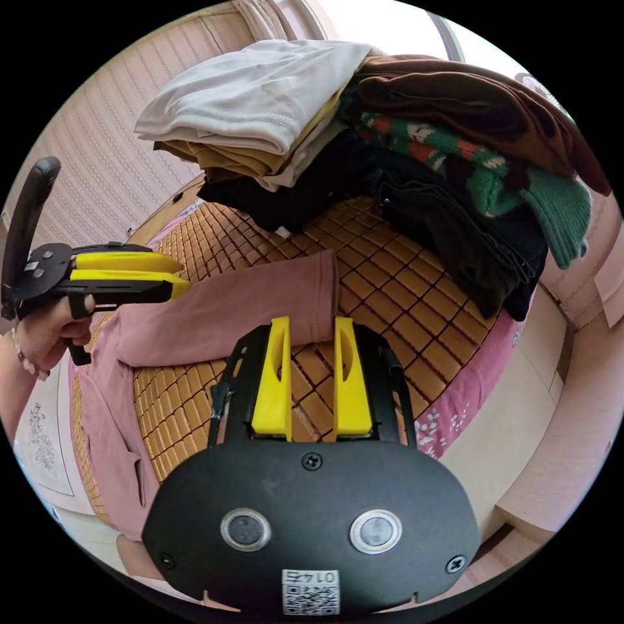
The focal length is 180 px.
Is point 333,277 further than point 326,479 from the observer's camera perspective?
Yes

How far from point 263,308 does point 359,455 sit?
0.250 m

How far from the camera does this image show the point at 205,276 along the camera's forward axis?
383 mm

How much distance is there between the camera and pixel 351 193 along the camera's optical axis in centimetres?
34.8

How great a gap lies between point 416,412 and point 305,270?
244mm

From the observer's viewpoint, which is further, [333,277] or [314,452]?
[333,277]

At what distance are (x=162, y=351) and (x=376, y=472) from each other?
41.3cm

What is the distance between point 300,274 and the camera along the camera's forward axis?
27.7cm

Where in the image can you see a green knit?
(552, 208)

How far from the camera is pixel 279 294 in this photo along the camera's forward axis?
273 mm

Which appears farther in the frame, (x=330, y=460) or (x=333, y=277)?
(x=333, y=277)

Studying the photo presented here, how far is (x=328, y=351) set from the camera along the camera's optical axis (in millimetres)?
225

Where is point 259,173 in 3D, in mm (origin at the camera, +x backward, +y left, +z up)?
(-146, 55, 148)

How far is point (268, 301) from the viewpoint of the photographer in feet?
0.898

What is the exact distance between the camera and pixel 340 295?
0.254m

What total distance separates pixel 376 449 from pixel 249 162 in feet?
0.768

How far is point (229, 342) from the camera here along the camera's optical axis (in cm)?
26.3

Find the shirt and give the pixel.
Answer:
(107,403)

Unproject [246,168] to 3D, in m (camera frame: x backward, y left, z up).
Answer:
(-0.151, 0.073, 0.163)
